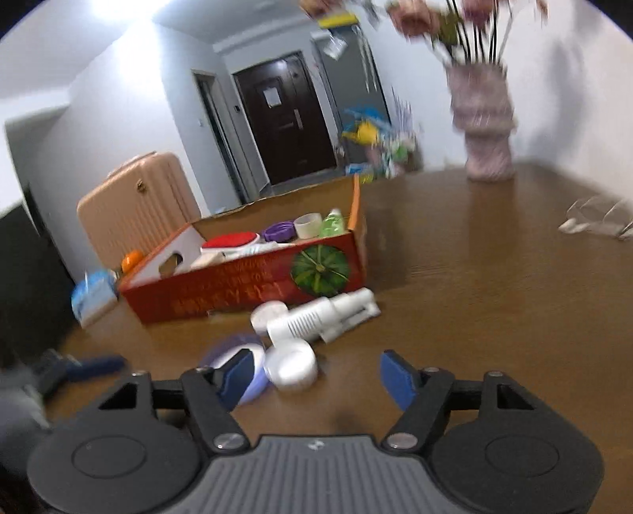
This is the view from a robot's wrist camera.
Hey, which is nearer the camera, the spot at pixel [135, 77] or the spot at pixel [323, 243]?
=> The spot at pixel [323, 243].
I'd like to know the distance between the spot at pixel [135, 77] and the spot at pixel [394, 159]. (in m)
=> 2.67m.
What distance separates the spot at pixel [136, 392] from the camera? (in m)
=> 0.08m.
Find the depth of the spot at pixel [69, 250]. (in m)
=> 3.07m.
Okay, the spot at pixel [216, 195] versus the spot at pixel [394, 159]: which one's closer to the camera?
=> The spot at pixel [394, 159].
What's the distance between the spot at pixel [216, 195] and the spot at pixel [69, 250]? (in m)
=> 2.46m.
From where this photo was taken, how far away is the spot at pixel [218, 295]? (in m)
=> 0.32m.
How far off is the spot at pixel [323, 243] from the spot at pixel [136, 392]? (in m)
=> 0.21m.
